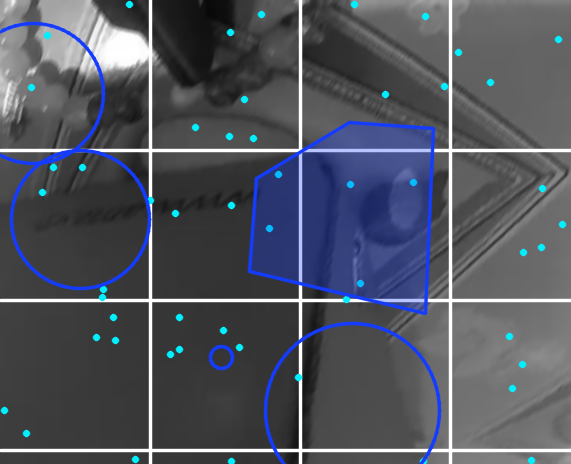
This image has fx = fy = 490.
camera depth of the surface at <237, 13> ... 10.9 cm
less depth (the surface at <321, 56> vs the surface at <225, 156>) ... The surface at <321, 56>
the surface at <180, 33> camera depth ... 9.7 cm
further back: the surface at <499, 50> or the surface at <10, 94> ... The surface at <10, 94>
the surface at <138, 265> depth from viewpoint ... 10.5 cm
